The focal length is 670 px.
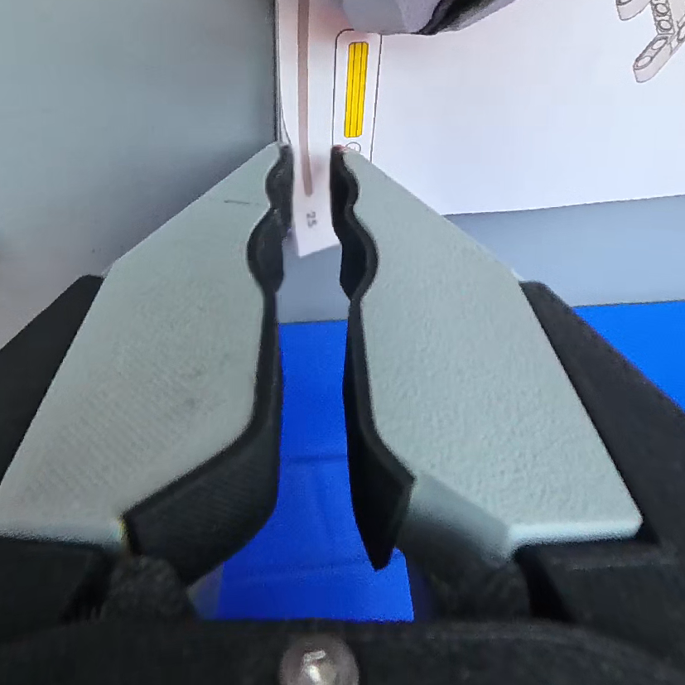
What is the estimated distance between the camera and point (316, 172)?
0.513 feet

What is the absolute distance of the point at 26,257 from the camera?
164 millimetres

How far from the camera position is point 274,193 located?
0.115m

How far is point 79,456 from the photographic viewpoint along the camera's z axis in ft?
0.238

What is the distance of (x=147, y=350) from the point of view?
3.30 inches

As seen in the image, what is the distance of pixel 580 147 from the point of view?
17.0 cm

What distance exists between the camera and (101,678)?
5.5 centimetres
